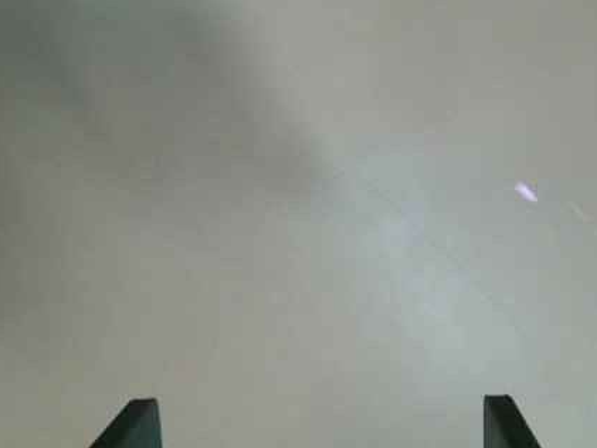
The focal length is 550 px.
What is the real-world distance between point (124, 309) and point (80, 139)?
0.392 feet

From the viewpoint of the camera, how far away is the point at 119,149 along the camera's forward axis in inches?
14.89

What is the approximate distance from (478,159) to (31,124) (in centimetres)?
30.3

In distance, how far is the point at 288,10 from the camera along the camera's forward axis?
0.363 m

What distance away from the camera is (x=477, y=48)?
14.49 inches

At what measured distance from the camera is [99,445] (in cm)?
13.0

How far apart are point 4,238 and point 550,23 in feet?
1.322

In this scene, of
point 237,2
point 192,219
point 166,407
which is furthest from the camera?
point 166,407

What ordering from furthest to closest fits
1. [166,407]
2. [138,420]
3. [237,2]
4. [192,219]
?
[166,407]
[192,219]
[237,2]
[138,420]

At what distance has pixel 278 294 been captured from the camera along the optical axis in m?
0.399

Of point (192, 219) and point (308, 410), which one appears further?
point (308, 410)

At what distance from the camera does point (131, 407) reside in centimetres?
14.9

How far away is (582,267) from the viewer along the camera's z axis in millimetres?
399

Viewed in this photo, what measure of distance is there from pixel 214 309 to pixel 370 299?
0.366 ft

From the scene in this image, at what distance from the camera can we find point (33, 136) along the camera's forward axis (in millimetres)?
376

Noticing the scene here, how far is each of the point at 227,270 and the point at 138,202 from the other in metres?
0.076

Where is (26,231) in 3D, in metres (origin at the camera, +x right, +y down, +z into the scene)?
(-0.181, 0.005, 0.387)

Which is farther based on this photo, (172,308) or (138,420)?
(172,308)

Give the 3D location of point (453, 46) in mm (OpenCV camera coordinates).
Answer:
(107, -124, 368)

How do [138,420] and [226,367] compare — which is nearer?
[138,420]

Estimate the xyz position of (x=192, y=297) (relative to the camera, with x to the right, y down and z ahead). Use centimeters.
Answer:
(-7.3, 5.1, 39.8)

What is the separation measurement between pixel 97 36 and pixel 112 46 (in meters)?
0.011

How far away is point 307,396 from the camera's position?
41.4cm
